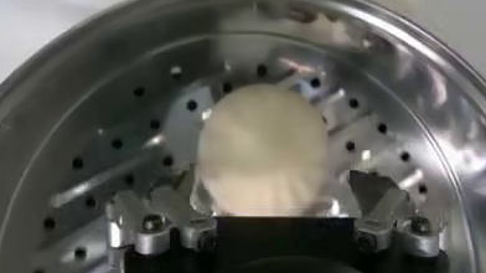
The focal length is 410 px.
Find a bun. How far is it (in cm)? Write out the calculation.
Location: (262, 150)
Endpoints: (198, 147), (328, 153)
Size in pixels = √((328 - 198)² + (153 - 147)²) = 130 px
Physical size ≈ 7.0 cm
Depth = focal length × physical size / size in pixels = 410 × 7.0 / 130 = 22.1 cm
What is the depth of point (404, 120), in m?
0.254
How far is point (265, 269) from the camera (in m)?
0.129
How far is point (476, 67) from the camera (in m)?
0.435
